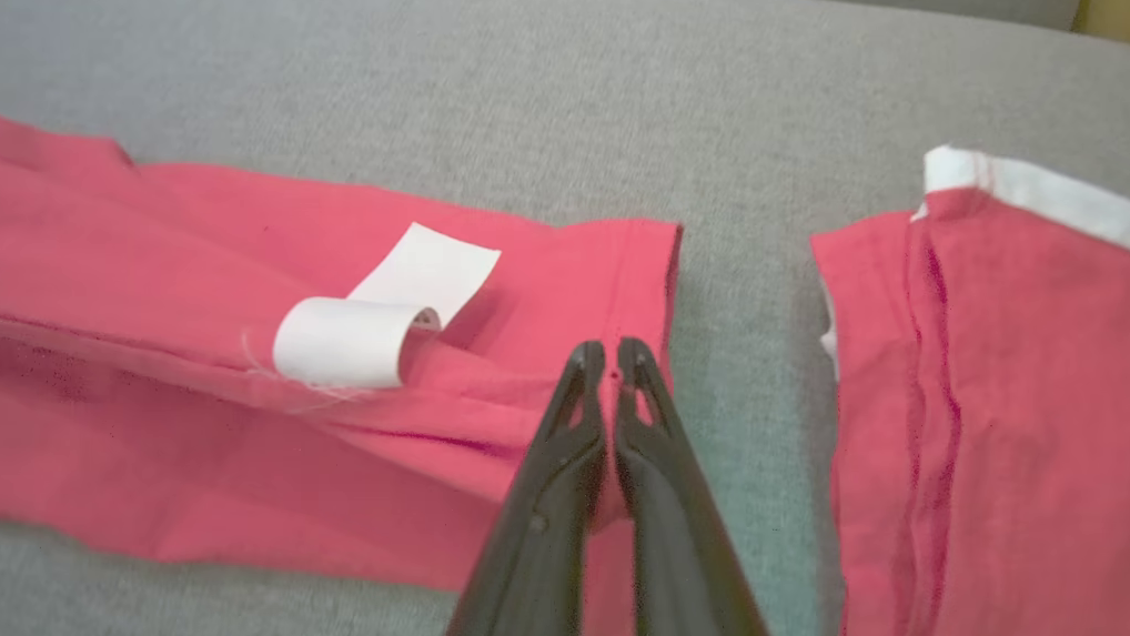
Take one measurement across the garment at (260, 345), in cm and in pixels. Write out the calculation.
Physical span ~ 12.4 cm
Endpoints: (226, 560), (287, 179)
Span in pixels = sqrt((287 - 226)**2 + (560 - 179)**2) = 386 px
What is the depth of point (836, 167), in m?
0.206
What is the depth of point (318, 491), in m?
0.154
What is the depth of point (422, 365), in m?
0.129
